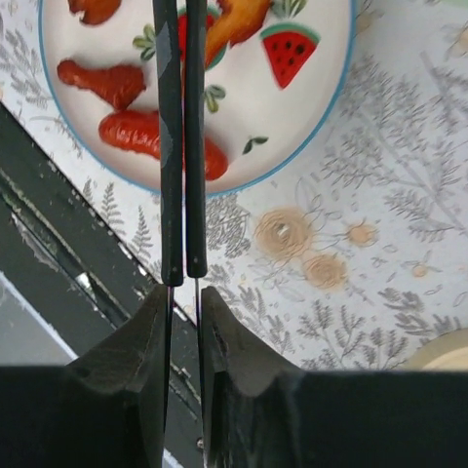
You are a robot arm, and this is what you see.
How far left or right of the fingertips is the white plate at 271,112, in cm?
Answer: 5.5 cm right
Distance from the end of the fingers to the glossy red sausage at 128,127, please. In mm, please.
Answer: 166 mm
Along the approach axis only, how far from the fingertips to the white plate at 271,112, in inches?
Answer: 6.3 in
